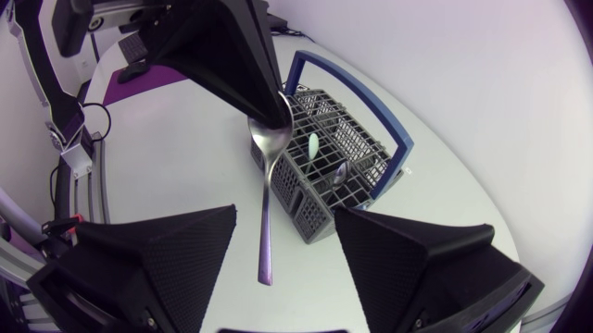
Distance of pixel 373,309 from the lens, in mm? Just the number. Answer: 63
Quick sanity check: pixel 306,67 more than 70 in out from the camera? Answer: no
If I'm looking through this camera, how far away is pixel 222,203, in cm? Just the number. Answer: 33.3
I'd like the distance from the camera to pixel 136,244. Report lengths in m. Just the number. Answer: 0.042
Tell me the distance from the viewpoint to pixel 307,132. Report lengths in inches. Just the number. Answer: 12.2
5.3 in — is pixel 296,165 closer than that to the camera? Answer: no
